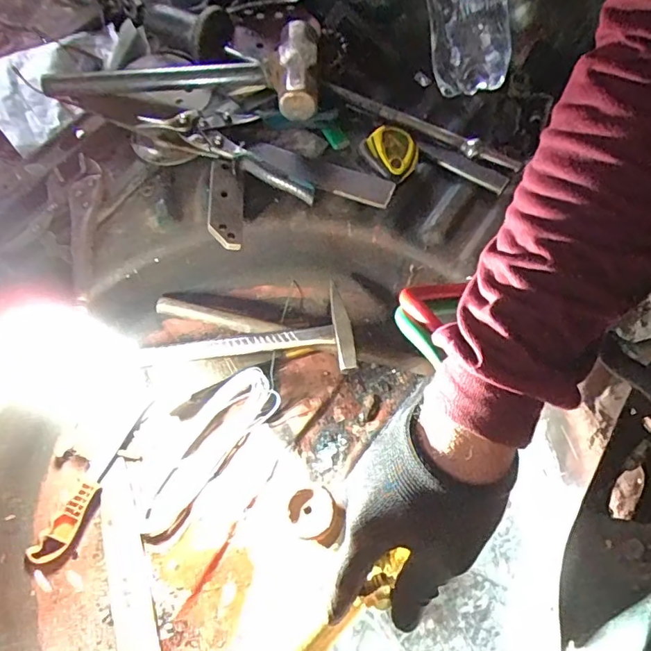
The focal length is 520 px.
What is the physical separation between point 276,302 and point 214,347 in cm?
12.4

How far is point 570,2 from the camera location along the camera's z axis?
659 millimetres

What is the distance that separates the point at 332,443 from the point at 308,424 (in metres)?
0.038

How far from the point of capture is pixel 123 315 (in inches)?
25.86

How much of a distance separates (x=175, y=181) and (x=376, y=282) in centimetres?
28.6

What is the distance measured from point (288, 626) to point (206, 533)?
0.434 ft

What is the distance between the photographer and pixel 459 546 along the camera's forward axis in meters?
0.307

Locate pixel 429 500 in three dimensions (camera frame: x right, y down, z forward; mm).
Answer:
(59, 99, 295)

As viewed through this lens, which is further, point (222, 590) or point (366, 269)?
point (366, 269)

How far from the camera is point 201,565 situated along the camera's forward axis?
57.9cm

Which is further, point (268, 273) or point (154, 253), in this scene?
point (268, 273)

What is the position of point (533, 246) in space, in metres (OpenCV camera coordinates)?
(0.115, -0.044, 0.287)

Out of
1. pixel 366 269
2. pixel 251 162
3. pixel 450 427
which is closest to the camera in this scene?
pixel 450 427

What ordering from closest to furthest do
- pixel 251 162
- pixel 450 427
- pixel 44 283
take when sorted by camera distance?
pixel 450 427, pixel 44 283, pixel 251 162

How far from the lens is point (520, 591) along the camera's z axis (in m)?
0.542

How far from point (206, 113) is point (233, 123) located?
3.4cm

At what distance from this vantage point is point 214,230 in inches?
23.25

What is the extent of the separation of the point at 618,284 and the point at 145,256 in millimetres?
501

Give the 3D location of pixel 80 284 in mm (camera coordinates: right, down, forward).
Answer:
(-270, -45, 571)

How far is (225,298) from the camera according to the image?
2.350ft

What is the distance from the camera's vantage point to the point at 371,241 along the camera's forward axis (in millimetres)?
627

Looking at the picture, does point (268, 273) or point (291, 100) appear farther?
point (268, 273)

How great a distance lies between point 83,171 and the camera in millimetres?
638
